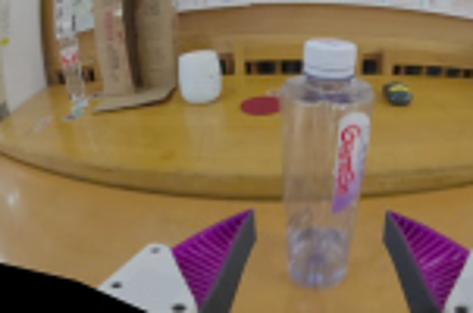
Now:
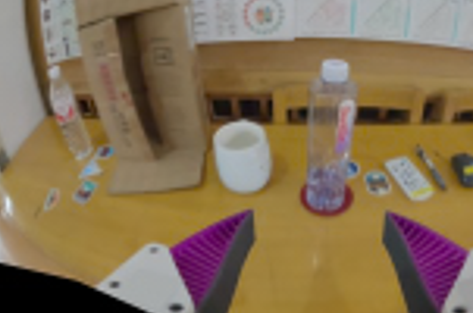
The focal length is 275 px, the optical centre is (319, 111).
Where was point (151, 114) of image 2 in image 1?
[137, 58]
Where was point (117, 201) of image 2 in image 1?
[98, 116]
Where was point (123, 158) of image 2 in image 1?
[110, 95]
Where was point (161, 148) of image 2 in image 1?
[141, 87]
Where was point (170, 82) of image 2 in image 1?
[155, 28]
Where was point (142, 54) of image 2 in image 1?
[137, 9]
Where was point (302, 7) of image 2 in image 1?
out of view
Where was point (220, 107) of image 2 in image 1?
hidden
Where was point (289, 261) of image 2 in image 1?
[221, 135]
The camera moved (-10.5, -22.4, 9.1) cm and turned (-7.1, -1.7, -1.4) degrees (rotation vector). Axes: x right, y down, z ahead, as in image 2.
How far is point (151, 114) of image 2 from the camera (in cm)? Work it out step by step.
Match in image 1: (137, 58)
Lens distortion: too large to triangulate
Estimated depth ≈ 47.9 cm
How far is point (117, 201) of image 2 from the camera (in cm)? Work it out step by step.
Match in image 1: (98, 116)
Lens distortion: too large to triangulate
Estimated depth ≈ 37.7 cm
